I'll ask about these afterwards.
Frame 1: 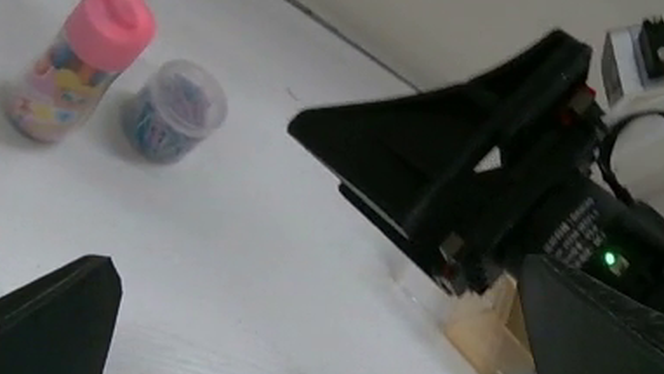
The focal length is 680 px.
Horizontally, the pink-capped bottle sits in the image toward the left.
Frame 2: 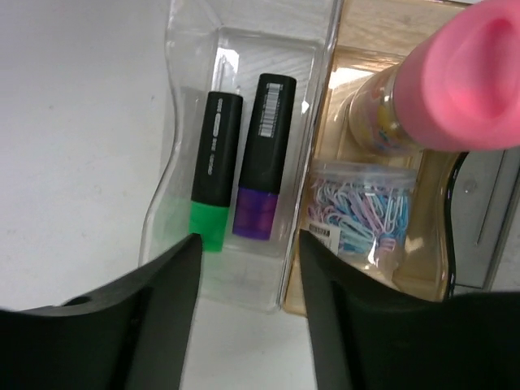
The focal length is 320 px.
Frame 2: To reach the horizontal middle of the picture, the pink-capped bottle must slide left.
